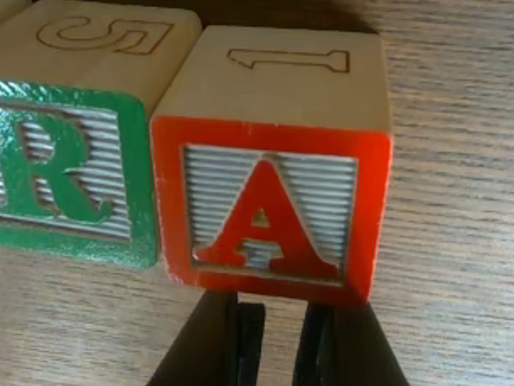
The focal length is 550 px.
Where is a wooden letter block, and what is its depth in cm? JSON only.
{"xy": [46, 95], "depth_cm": 6.9}
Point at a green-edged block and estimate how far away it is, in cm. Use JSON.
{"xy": [36, 137], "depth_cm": 7.3}
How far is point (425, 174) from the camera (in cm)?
10.2
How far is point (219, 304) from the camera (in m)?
0.079
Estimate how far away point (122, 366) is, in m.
0.150
